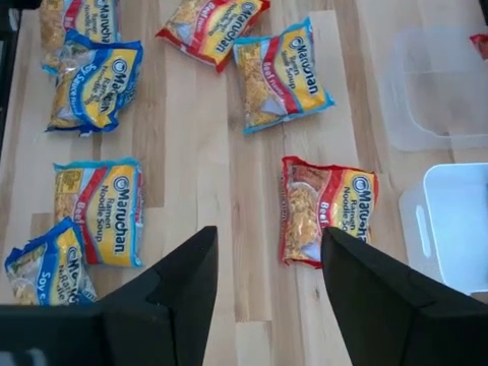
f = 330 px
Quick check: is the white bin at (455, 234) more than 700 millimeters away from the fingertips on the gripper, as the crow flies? No.
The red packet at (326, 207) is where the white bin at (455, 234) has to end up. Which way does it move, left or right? Left.
